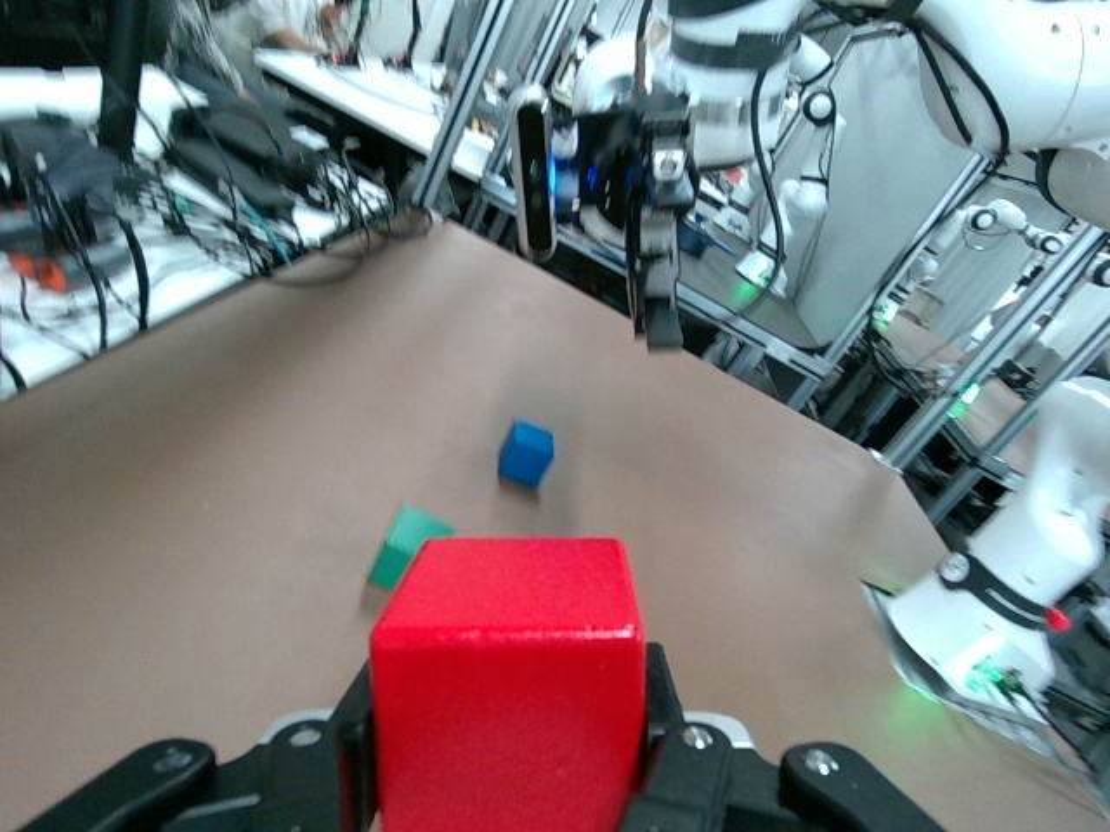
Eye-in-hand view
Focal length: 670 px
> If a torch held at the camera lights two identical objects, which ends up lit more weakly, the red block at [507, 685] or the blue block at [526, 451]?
The blue block
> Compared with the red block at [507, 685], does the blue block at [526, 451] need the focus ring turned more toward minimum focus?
No
